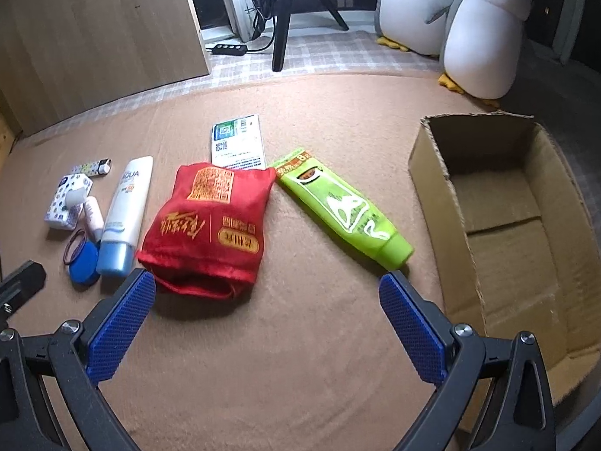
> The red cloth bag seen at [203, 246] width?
Looks like 9.1 cm.
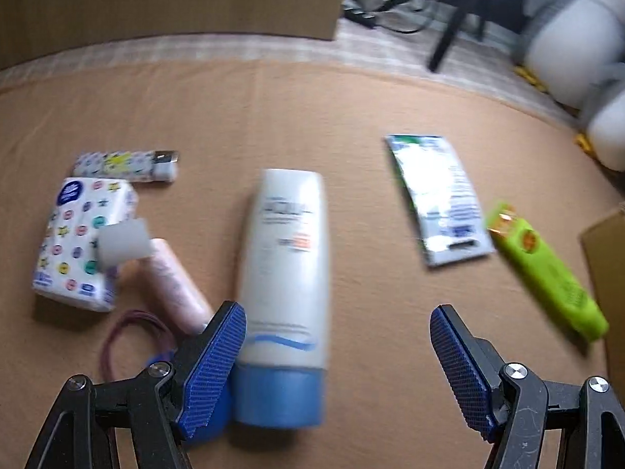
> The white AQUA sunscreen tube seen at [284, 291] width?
Looks like 4.5 cm.
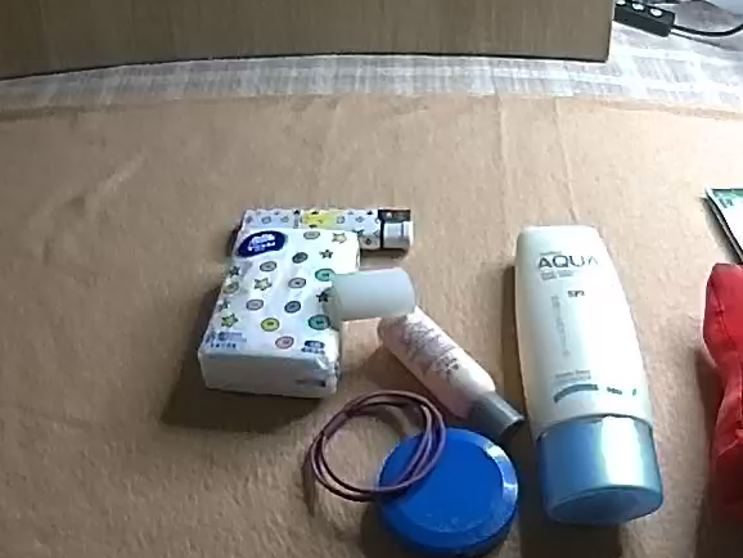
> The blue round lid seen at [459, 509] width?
Looks like 3.4 cm.
